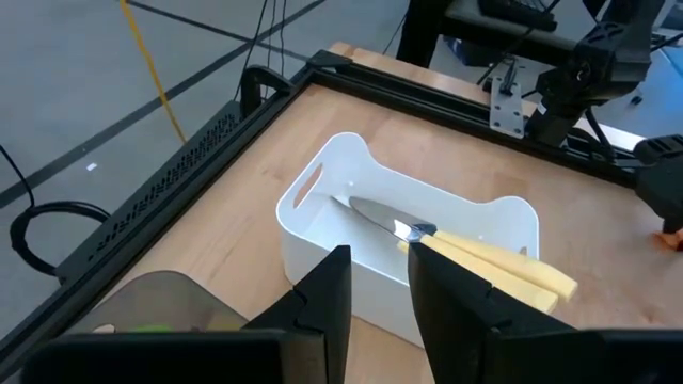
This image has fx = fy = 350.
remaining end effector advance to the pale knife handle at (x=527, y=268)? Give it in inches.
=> 4.4
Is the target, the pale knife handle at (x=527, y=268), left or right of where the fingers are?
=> right
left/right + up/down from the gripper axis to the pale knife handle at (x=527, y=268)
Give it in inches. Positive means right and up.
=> [4.6, -2.9]
